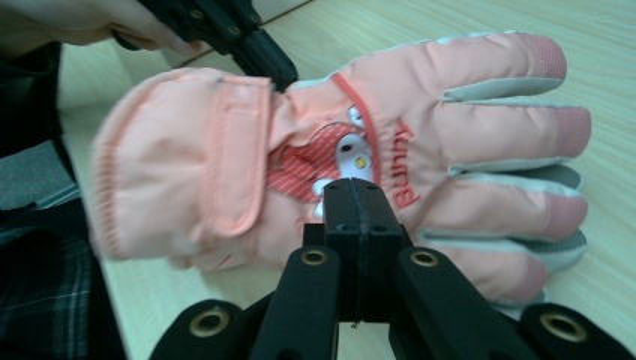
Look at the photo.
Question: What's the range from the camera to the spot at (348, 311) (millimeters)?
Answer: Roughly 79 mm

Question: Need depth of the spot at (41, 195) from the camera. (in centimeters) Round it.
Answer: Roughly 115 cm

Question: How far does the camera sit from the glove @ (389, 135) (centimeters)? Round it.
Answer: Roughly 13 cm

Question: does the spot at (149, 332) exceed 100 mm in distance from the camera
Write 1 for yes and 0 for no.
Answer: 1

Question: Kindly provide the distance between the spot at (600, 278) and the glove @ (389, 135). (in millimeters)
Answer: Roughly 133 mm

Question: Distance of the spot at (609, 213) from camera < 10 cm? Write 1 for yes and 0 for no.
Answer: 0

